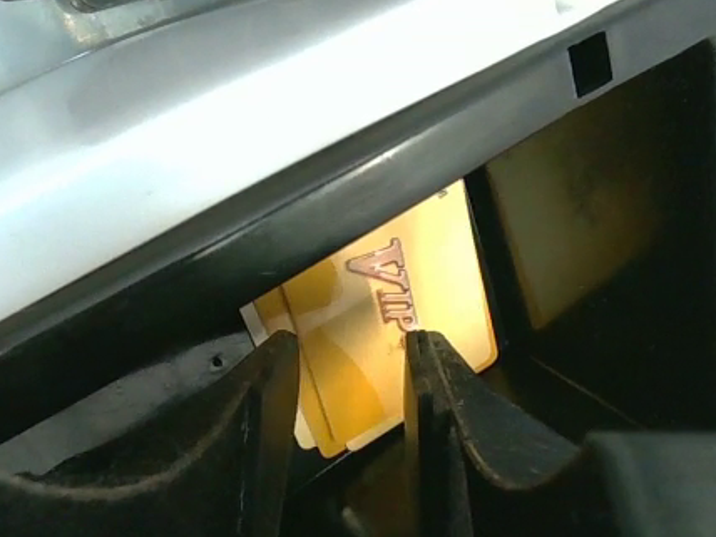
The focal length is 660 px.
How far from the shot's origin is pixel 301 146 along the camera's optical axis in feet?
0.233

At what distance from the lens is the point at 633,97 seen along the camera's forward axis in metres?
0.113

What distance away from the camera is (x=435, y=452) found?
89mm

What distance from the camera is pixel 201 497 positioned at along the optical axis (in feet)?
0.237

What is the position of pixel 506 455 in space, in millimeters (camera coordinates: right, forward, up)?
(17, 73, -21)

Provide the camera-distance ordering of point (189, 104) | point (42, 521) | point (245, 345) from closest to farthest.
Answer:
point (42, 521), point (189, 104), point (245, 345)

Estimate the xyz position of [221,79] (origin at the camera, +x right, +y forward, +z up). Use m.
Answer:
(-0.014, 0.069, 0.020)

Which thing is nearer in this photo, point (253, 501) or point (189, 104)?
point (189, 104)

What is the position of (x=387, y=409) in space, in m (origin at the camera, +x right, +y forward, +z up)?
(0.008, 0.183, -0.039)

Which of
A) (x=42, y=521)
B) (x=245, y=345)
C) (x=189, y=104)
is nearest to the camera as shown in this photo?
(x=42, y=521)

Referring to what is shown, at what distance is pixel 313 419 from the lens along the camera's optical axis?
0.571 ft

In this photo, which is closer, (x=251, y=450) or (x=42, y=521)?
(x=42, y=521)

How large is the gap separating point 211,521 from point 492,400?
0.142 feet

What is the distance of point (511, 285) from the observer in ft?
0.604

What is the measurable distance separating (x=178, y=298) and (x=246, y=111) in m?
0.020

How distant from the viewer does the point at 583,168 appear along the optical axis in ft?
0.440

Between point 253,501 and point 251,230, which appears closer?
point 251,230

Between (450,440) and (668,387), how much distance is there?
8.8cm

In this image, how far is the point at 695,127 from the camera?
105 millimetres

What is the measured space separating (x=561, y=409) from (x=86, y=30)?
14.3cm

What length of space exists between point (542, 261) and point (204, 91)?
0.118 meters

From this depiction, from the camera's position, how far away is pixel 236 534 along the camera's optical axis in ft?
0.293

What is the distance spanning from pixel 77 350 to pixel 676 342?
119 millimetres
